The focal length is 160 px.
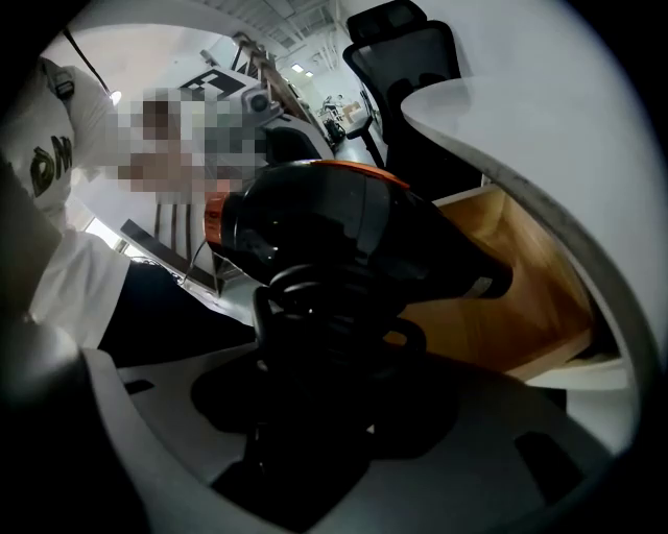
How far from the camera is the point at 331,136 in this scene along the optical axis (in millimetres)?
2739

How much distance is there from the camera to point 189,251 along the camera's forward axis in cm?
159.9

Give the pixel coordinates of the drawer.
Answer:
(511, 304)

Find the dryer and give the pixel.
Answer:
[334,235]
